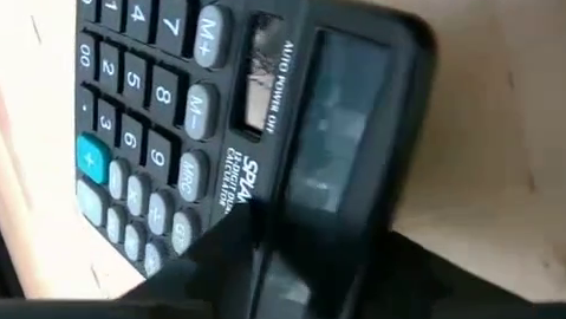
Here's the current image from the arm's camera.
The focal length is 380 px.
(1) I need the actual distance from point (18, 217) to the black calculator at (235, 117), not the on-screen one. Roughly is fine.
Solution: Straight line: 10 in.
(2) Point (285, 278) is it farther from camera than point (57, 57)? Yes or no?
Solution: No.
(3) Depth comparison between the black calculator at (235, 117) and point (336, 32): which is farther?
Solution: The black calculator at (235, 117).
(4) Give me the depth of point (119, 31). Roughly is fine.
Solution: 5 in, roughly.
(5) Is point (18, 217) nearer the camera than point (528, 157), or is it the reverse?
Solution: Point (528, 157), I think.
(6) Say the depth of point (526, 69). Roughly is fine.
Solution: Its depth is about 4 in.
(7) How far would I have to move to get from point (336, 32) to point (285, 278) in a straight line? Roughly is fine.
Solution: Looks like 2 in.
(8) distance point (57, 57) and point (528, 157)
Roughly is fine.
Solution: That's roughly 8 in.
